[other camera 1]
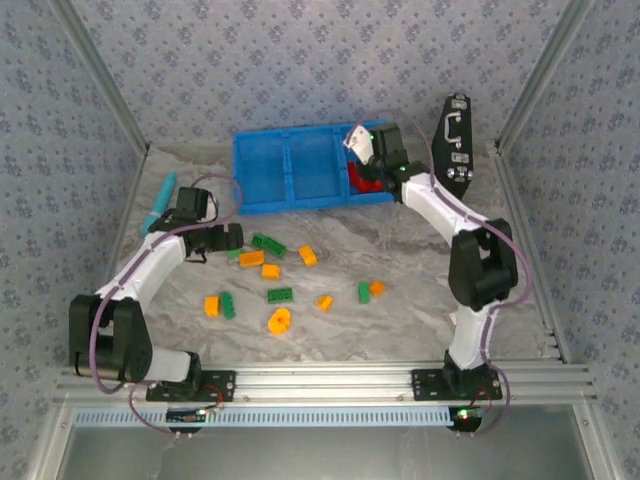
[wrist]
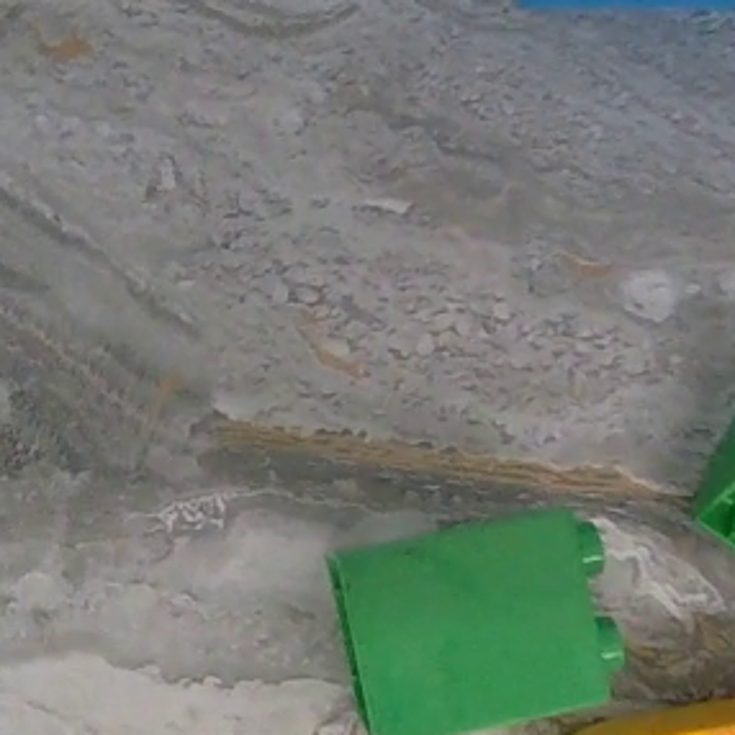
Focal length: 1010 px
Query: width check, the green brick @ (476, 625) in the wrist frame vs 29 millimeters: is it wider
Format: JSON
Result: {"estimate": true}
